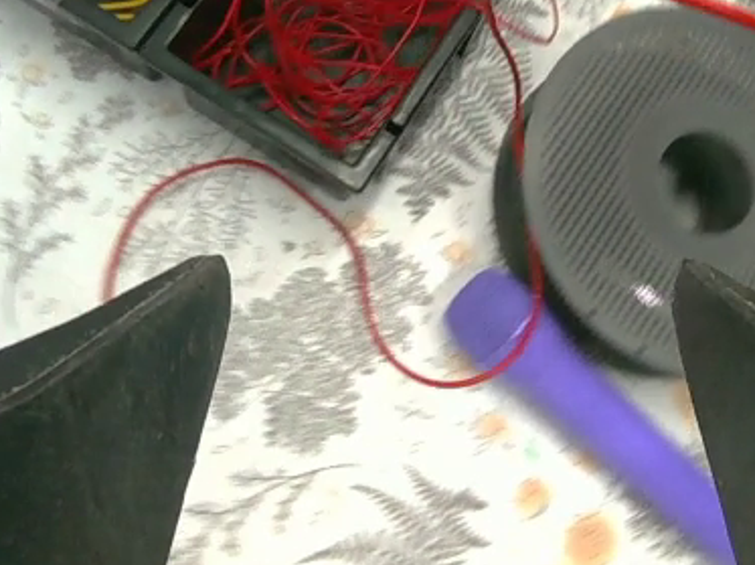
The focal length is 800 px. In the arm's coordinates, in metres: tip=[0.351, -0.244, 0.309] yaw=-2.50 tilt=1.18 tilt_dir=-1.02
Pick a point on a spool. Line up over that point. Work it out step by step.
Spool: pixel (670, 154)
Going straight down, the gripper lands at: (342, 372)
Error right in the picture ≈ 0.168 m
Error up in the picture ≈ 0.114 m
Picture right, in the arm's axes = (cos(yaw), sin(yaw)) = (cos(-2.50), sin(-2.50)) = (-0.801, -0.598)
Picture up, in the arm's axes = (-sin(yaw), cos(yaw)) = (0.598, -0.801)
Move = error right × picture right + error up × picture up = 0.168 × (-0.801, -0.598) + 0.114 × (0.598, -0.801) = (-0.066, -0.192) m
Target = tip + move = (0.351, -0.244) + (-0.066, -0.192) = (0.285, -0.436) m
Length of the move = √((-0.066)² + (-0.192)²) = 0.203 m
Lined up before moving (within 0.02 m)? 0.203 ≥ 0.02, so no
